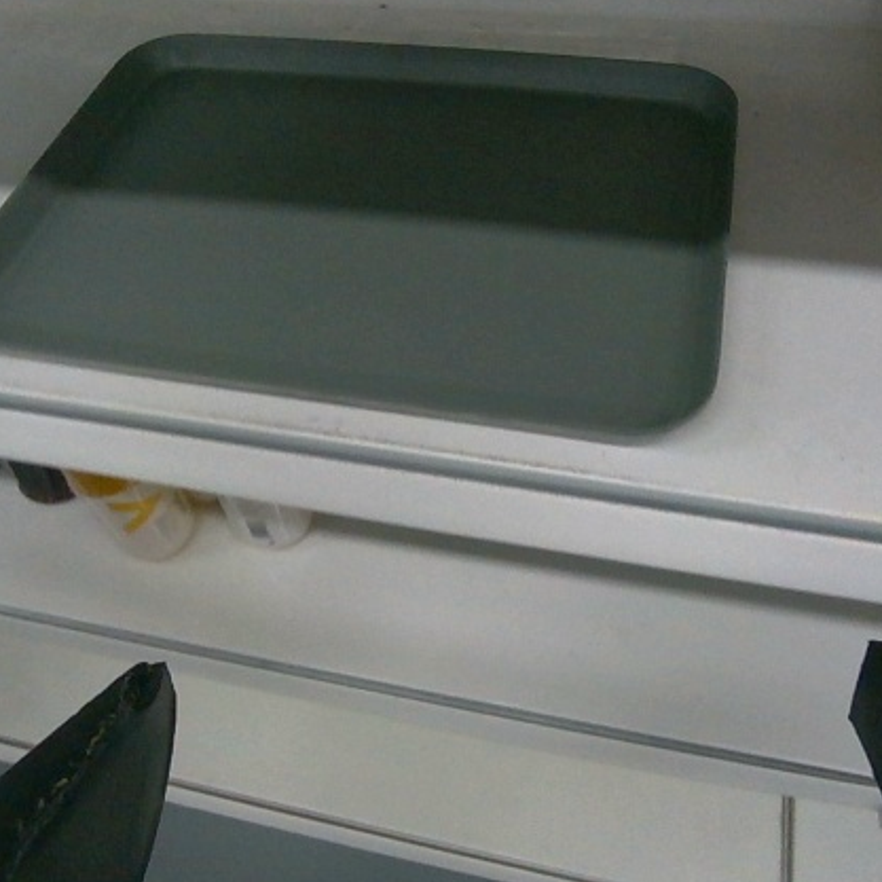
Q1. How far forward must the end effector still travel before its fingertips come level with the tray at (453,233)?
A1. 33.1cm

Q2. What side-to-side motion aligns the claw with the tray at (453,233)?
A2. left 0.5cm

